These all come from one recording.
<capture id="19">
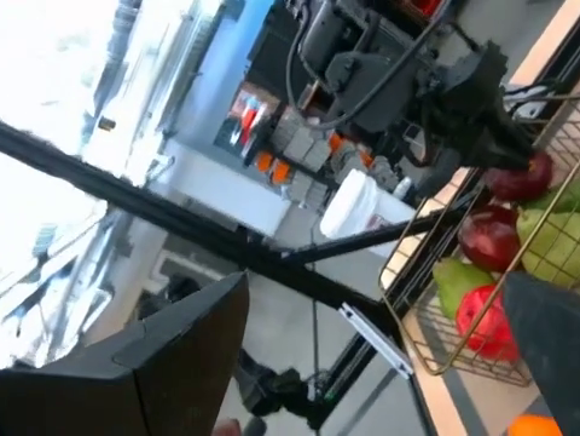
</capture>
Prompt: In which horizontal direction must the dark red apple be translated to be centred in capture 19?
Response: left

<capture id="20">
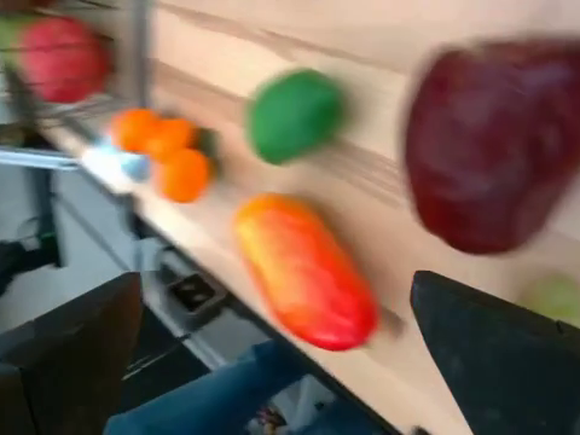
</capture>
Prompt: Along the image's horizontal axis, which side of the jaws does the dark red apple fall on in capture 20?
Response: right

